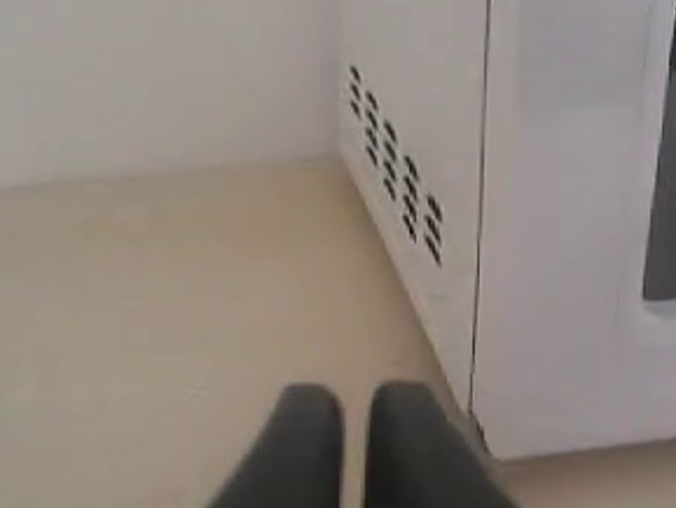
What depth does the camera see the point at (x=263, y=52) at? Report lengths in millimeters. 637 mm
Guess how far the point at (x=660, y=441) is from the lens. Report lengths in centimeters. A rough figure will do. 43 cm
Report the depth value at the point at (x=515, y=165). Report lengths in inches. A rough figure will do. 13 in
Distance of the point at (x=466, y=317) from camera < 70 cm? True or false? true
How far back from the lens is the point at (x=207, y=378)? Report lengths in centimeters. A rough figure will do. 50 cm
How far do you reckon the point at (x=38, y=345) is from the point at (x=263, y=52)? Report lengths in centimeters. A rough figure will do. 21 cm
